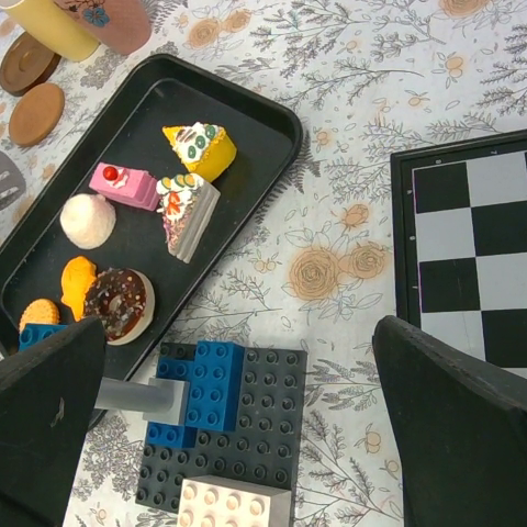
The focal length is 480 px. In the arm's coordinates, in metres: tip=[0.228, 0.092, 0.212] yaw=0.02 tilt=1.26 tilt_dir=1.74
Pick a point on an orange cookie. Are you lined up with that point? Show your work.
Orange cookie: pixel (80, 268)
Where the gripper would land if lowered vertically: (375, 389)
Error right in the picture ≈ -0.266 m
Error up in the picture ≈ 0.126 m
Picture right, in the arm's axes = (cos(yaw), sin(yaw)) = (cos(0.02), sin(0.02)) = (1.000, 0.020)
Picture up, in the arm's axes = (-sin(yaw), cos(yaw)) = (-0.020, 1.000)
Move = error right × picture right + error up × picture up = -0.266 × (1.000, 0.020) + 0.126 × (-0.020, 1.000) = (-0.269, 0.121) m
New position = tip + move = (0.228, 0.092) + (-0.269, 0.121) = (-0.041, 0.213) m
Length of the move = √((-0.269)² + 0.121²) = 0.295 m
Lined up (within 0.02 m)? 0.295 ≥ 0.02, so no
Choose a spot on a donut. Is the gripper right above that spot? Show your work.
Donut: pixel (119, 296)
Where the gripper would land if lowered vertically: (375, 389)
Error right in the picture ≈ -0.208 m
Error up in the picture ≈ 0.087 m
Picture right, in the arm's axes = (cos(yaw), sin(yaw)) = (cos(0.02), sin(0.02)) = (1.000, 0.020)
Picture up, in the arm's axes = (-sin(yaw), cos(yaw)) = (-0.020, 1.000)
Move = error right × picture right + error up × picture up = -0.208 × (1.000, 0.020) + 0.087 × (-0.020, 1.000) = (-0.210, 0.083) m
New position = tip + move = (0.228, 0.092) + (-0.210, 0.083) = (0.018, 0.175) m
Length of the move = √((-0.210)² + 0.083²) = 0.226 m
Lined up (within 0.02 m)? 0.226 ≥ 0.02, so no
